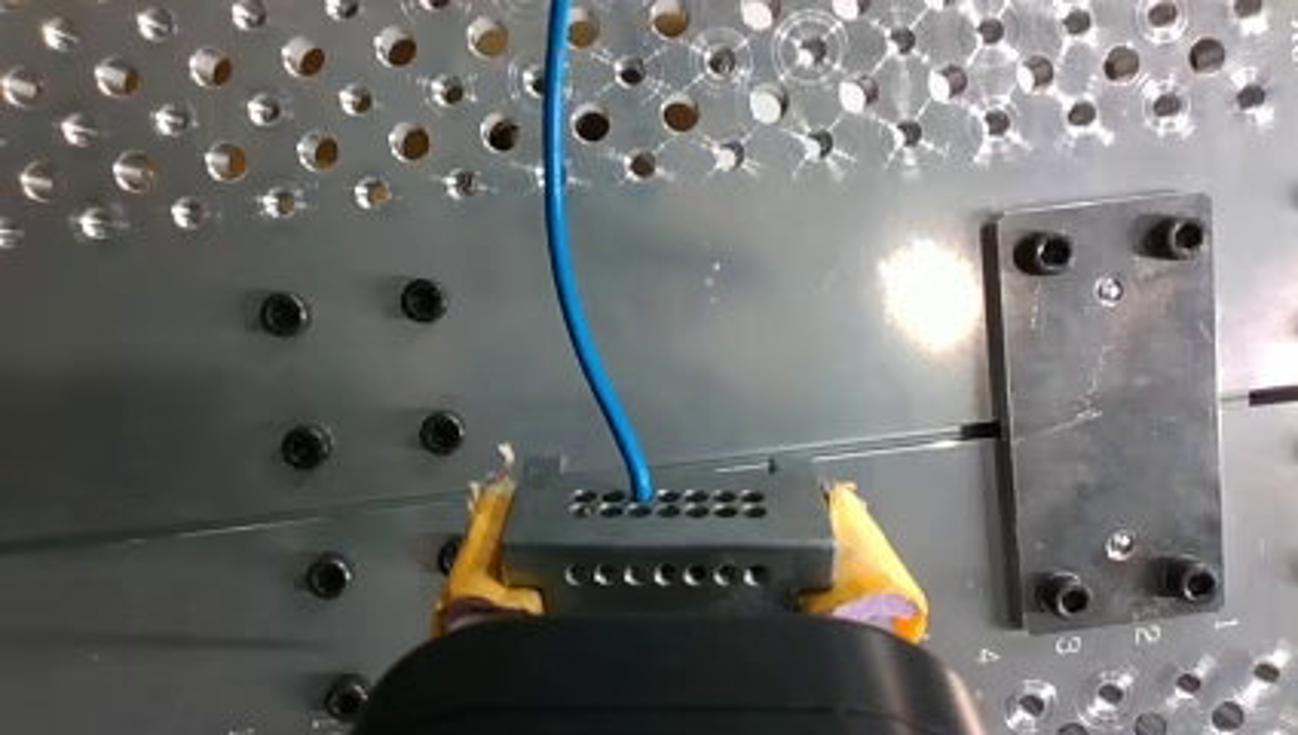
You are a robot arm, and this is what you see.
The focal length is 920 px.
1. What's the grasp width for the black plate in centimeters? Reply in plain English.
The width across the black plate works out to 5 cm.
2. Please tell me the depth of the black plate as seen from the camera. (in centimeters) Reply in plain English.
The depth of the black plate is 21 cm.
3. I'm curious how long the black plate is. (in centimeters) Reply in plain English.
The real-world length of the black plate comes to approximately 10 cm.
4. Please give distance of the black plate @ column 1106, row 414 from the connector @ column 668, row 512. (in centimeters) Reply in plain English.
The vector from the black plate to the connector has a length of 14 cm.
